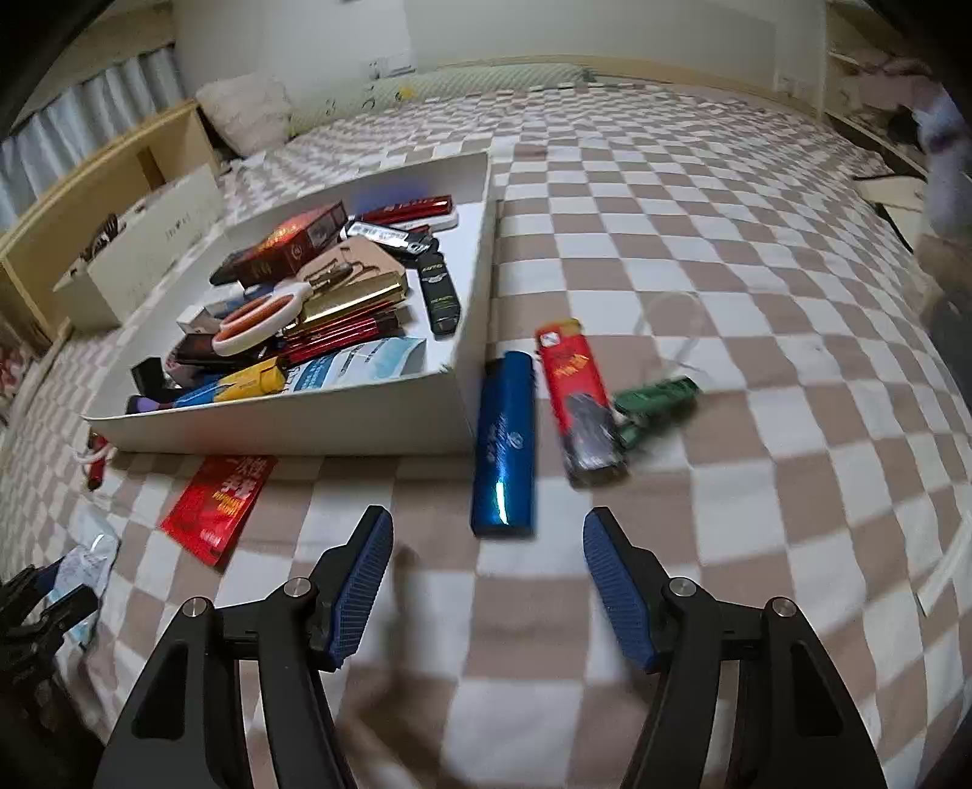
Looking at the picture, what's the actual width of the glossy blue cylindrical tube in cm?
It's about 2.2 cm across.
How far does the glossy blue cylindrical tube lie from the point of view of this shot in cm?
Around 14.2 cm.
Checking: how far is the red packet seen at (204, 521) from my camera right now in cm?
Looks like 14.0 cm.
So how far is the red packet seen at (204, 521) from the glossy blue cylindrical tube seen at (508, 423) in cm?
Somewhere around 15.6 cm.
